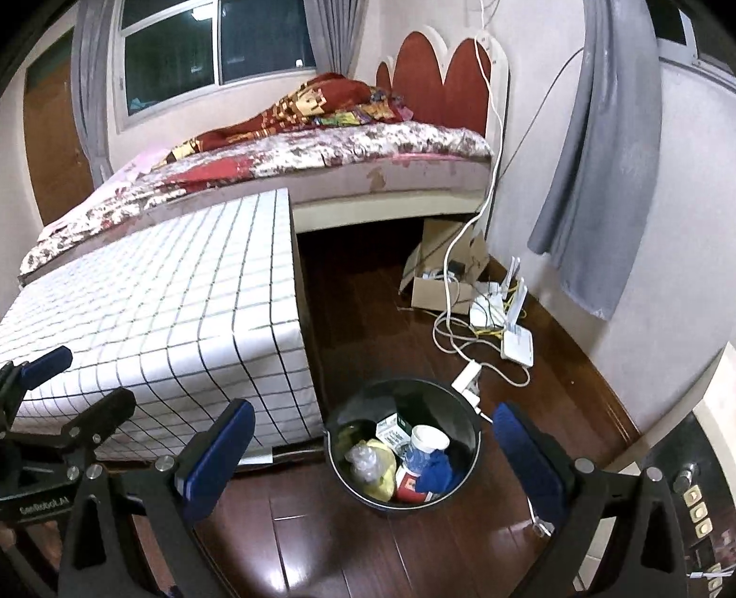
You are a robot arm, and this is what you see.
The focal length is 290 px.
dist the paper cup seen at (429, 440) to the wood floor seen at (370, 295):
630 millimetres.
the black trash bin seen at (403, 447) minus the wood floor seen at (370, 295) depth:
-515 millimetres.
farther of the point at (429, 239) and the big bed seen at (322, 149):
The point at (429, 239).
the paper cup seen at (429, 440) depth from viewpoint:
468 millimetres.
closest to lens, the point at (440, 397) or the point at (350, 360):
The point at (440, 397).
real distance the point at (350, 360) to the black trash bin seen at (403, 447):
333 millimetres.
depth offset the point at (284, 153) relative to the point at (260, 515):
279 millimetres.
